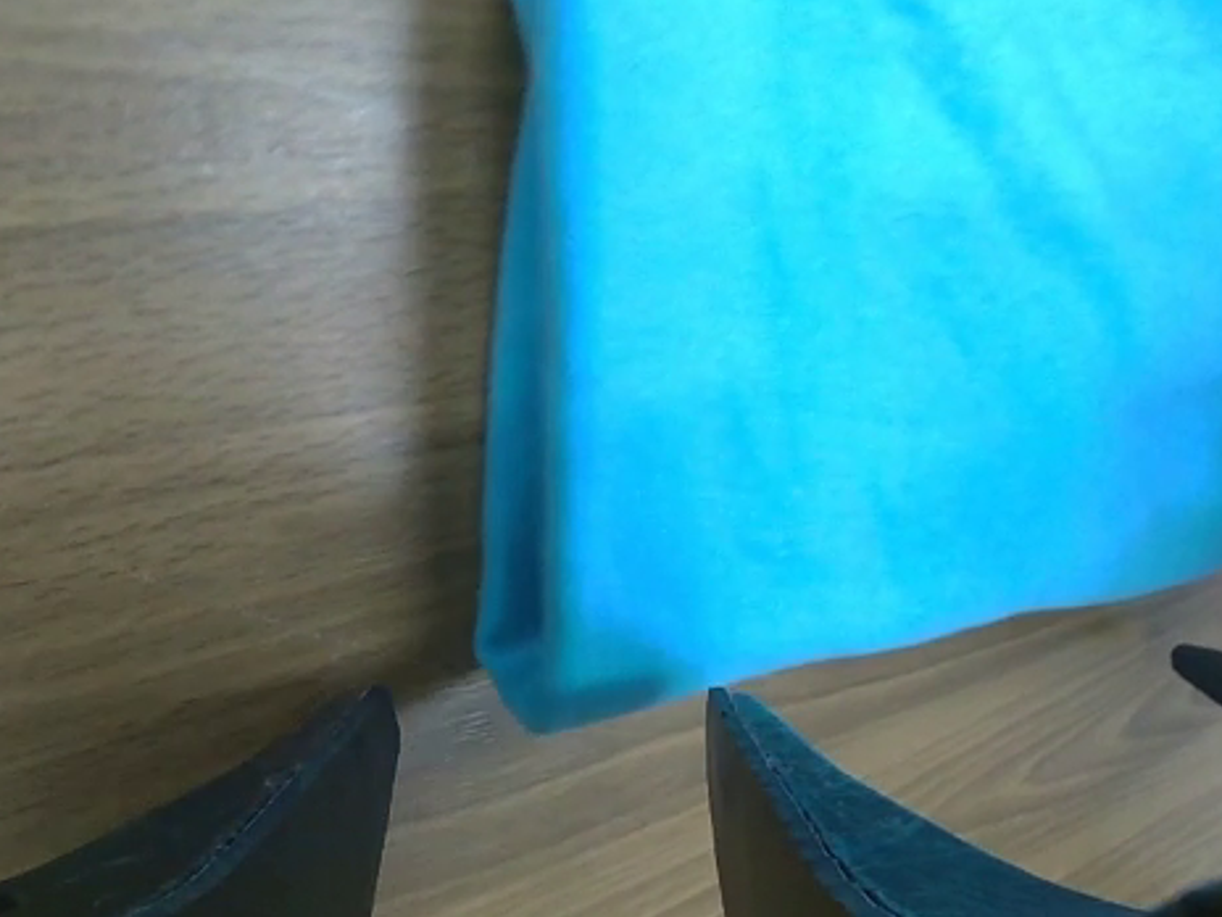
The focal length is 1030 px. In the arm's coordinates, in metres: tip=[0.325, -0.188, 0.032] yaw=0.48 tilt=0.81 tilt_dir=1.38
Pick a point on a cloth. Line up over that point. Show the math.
Cloth: pixel (917, 262)
Going straight down, the gripper lands at: (549, 712)
Error right in the picture ≈ 0.070 m
Error up in the picture ≈ 0.063 m
Picture right, in the arm's axes = (cos(yaw), sin(yaw)) = (cos(0.48), sin(0.48)) = (0.887, 0.462)
Picture up, in the arm's axes = (-sin(yaw), cos(yaw)) = (-0.462, 0.887)
Move = error right × picture right + error up × picture up = 0.070 × (0.887, 0.462) + 0.063 × (-0.462, 0.887) = (0.033, 0.088) m
Target = tip + move = (0.325, -0.188) + (0.033, 0.088) = (0.358, -0.100) m
Distance to move = √(0.033² + 0.088²) = 0.094 m
Lined up to begin with (within 0.02 m)? 0.094 ≥ 0.02, so no
